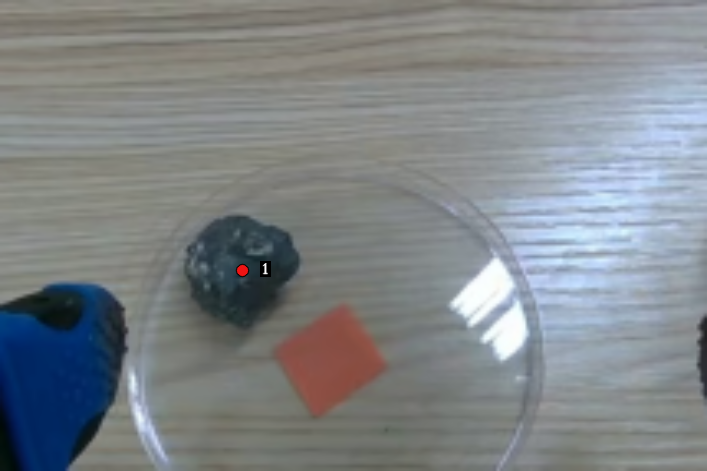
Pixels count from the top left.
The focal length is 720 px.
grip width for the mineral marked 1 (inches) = 0.9
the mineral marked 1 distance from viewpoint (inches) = 6.0
